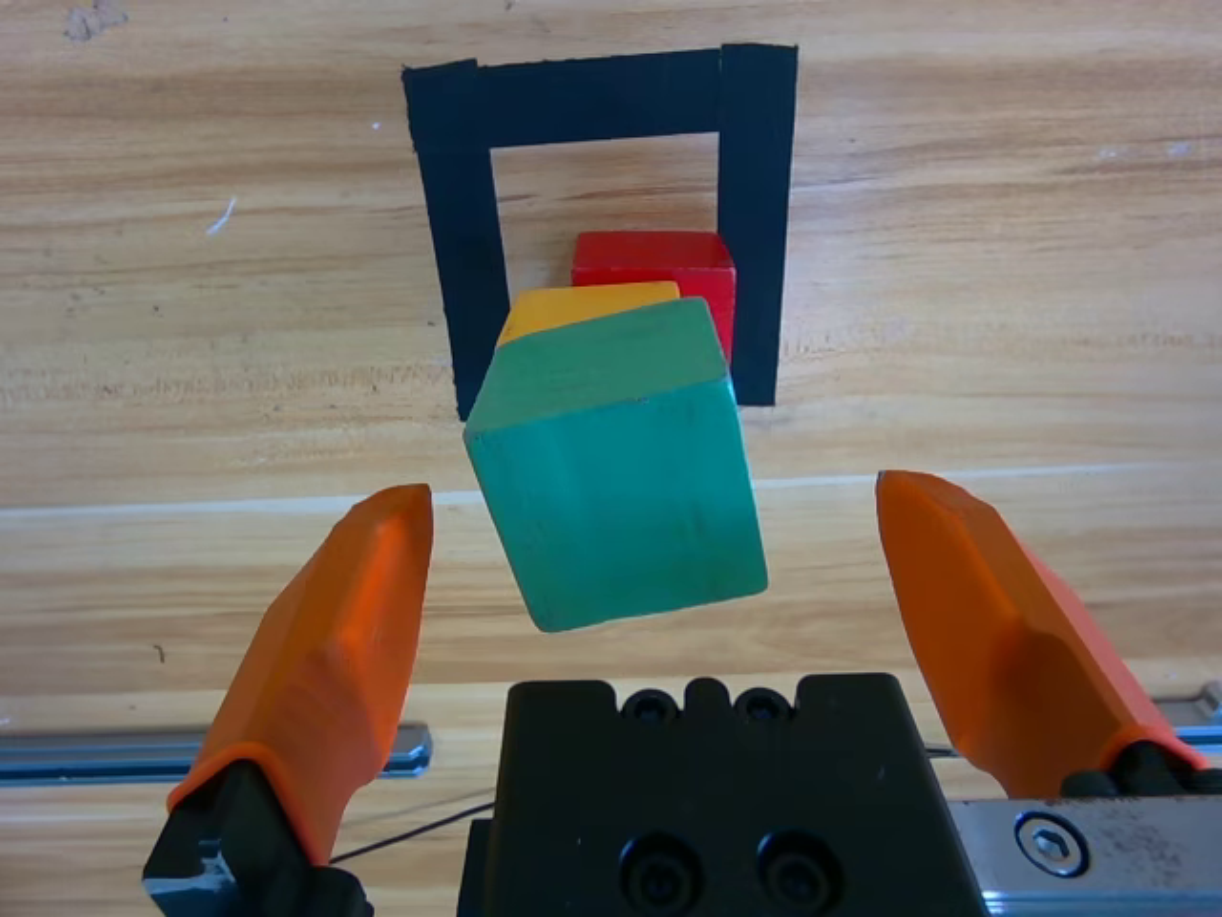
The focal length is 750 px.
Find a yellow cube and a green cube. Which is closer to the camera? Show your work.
Yellow cube: pixel (573, 306), depth ≈ 15.5 cm
Green cube: pixel (623, 469), depth ≈ 11.4 cm
Comparison: 11.4 < 15.5
Answer: green cube
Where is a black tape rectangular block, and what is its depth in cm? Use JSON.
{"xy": [573, 94], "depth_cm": 19.6}
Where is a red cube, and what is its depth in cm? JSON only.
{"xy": [659, 256], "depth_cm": 18.8}
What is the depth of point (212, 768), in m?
0.078
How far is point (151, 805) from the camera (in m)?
0.347
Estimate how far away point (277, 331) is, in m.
0.230
